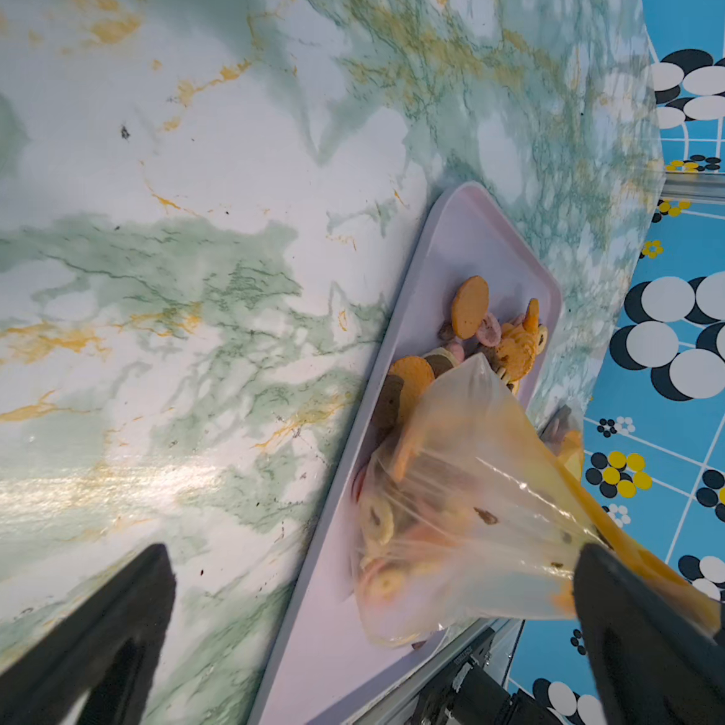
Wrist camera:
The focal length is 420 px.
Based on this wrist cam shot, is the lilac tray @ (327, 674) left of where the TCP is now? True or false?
True
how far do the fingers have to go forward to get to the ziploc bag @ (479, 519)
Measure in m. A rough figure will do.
Along the gripper's pointing direction, the ziploc bag @ (479, 519) lies ahead of the fingertips by 0.08 m.
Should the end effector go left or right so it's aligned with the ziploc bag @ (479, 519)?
From the hand's current position, the ziploc bag @ (479, 519) is to the right.
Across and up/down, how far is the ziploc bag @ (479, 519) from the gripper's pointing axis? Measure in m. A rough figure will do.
To line the gripper up with the ziploc bag @ (479, 519) in its own frame, it should move 0.06 m right and 0.08 m down.
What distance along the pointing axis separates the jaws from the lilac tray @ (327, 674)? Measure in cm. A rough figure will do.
The lilac tray @ (327, 674) lies ahead of the gripper tips, along the gripper axis, by 11 cm.
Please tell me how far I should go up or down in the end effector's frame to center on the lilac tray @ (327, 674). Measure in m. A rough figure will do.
The up/down move of the end effector in its own frame that lines it up with the lilac tray @ (327, 674) is 0.27 m down.
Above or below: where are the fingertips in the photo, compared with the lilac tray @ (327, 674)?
In the photo, the fingertips are above the lilac tray @ (327, 674).
